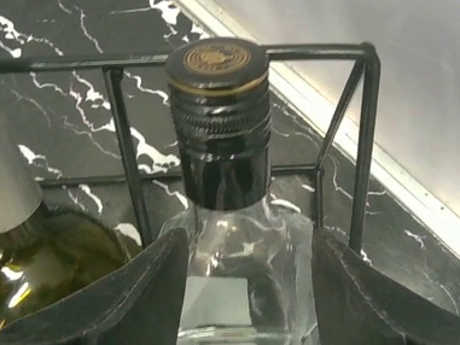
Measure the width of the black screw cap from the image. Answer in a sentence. In reality, the black screw cap is 3 centimetres wide.
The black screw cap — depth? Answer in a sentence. Relative to the camera, the black screw cap sits at a depth of 12 centimetres.
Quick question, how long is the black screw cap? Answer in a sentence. Tip to tip, the black screw cap measures about 5 centimetres.
